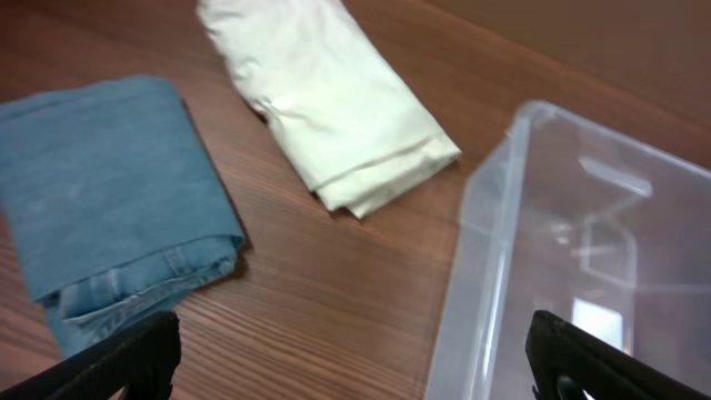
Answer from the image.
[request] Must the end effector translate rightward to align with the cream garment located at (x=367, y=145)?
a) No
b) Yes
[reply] b) Yes
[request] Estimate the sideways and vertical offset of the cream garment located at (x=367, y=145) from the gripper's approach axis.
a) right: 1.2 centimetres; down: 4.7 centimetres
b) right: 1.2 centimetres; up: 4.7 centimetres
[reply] a) right: 1.2 centimetres; down: 4.7 centimetres
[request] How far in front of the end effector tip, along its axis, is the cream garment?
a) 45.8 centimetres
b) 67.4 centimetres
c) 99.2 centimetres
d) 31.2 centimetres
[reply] d) 31.2 centimetres
